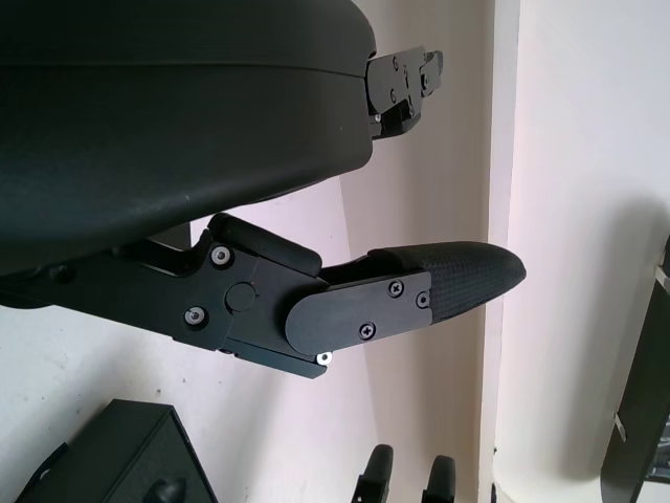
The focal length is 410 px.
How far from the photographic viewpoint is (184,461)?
197 mm

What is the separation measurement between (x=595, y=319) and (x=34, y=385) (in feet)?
1.987

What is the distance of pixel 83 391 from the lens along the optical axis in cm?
18.6

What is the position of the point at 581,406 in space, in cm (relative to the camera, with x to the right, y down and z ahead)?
(36.7, 23.5, 60.4)

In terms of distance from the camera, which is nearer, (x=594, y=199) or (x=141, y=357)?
(x=141, y=357)

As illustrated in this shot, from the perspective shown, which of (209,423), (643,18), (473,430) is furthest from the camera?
(473,430)

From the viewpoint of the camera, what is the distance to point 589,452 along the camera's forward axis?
0.639 meters

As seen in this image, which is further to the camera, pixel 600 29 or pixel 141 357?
pixel 600 29

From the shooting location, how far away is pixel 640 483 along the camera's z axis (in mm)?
587

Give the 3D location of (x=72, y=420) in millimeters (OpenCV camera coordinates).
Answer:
(-116, 76, 180)

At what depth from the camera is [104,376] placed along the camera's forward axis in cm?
19.6

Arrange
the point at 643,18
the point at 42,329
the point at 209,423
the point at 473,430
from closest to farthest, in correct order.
1. the point at 42,329
2. the point at 209,423
3. the point at 643,18
4. the point at 473,430

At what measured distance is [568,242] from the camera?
0.508m

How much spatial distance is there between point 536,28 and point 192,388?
18.53 inches

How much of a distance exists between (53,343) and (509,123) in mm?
430

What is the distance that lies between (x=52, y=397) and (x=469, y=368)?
496 millimetres

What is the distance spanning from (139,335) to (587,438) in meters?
0.689

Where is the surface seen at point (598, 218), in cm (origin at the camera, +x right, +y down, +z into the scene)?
(31.8, -3.5, 49.1)

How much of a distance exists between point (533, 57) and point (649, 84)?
0.123 m

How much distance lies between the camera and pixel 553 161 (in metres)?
0.474

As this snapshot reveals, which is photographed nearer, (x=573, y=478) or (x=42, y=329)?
(x=42, y=329)

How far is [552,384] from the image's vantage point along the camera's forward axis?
0.597 metres

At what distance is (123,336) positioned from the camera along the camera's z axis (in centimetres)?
21.0
